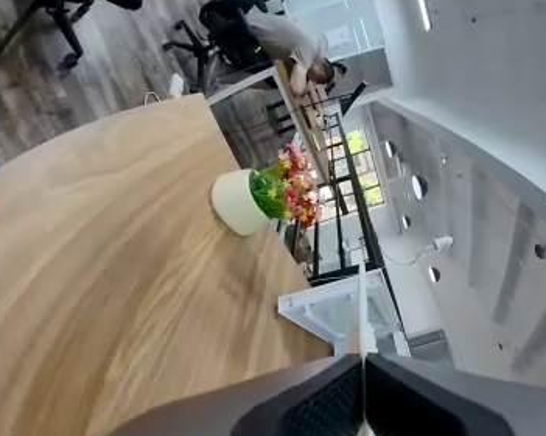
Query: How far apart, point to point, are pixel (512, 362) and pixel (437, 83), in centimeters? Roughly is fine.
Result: 683 cm
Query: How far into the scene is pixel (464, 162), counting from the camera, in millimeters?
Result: 3910 mm
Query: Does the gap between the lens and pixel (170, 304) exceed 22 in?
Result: nope
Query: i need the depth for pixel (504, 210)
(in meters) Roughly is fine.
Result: 2.91 m
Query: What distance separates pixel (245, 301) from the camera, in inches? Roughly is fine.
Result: 18 in
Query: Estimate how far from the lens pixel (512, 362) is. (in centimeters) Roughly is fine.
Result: 298 cm
